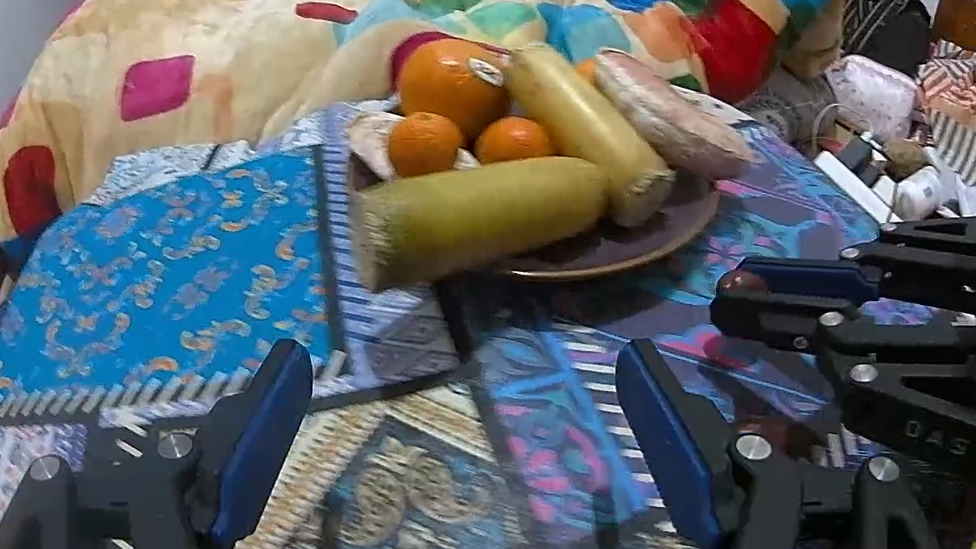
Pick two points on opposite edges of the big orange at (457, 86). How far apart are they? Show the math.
Actual size ≈ 6.1 cm
Edge pixels: (405, 63), (507, 108)
Size in pixels = √((507 − 405)² + (108 − 63)²) = 111 px
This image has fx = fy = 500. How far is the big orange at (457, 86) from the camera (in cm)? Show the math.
Depth = focal length × actual size / size in pixels = 500 × 6.1 / 111 = 27.5 cm
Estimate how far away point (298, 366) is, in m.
0.104
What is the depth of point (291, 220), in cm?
24.4
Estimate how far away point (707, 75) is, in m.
0.561
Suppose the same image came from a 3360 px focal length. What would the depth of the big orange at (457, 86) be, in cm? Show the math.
Depth = focal length × actual size / size in pixels = 3360 × 6.1 / 111 = 184.6 cm
